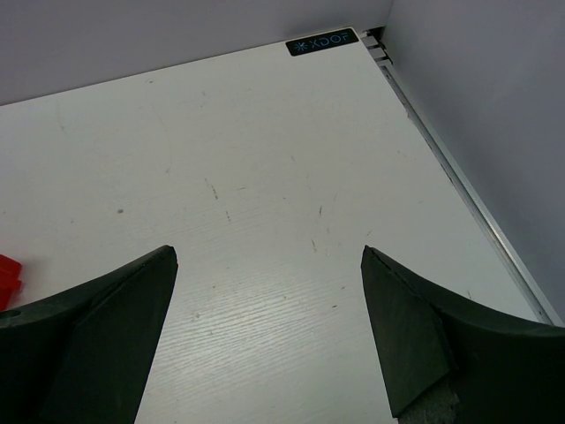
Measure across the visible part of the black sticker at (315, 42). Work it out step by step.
Real span ≈ 10.9 cm
Edges: (289, 49), (355, 34)
Span in the image = √((355 − 289)² + (49 − 34)²) = 68 px
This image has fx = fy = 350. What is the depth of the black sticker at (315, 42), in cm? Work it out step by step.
Depth = focal length × real span ÷ span in the image = 350 × 10.9 ÷ 68 = 56.1 cm
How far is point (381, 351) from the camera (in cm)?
12.1
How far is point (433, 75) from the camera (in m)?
0.484
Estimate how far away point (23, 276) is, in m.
0.371
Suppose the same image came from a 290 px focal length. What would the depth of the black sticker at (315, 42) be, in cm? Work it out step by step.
Depth = focal length × real span ÷ span in the image = 290 × 10.9 ÷ 68 = 46.5 cm
